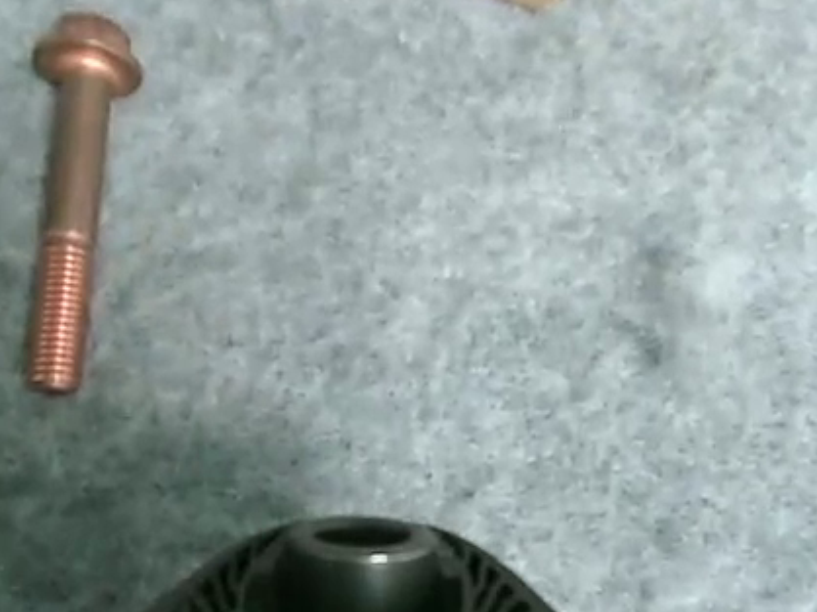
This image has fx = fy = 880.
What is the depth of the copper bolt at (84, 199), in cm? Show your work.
Actual size ≈ 7.1 cm
Edges: (81, 382), (88, 15)
Apparent size = √((88 - 81)² + (382 - 15)²) = 367 px
Depth = focal length × actual size / apparent size = 880 × 7.1 / 367 = 17.0 cm
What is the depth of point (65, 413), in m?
0.161
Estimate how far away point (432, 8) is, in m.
0.193
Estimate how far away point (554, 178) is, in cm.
18.2
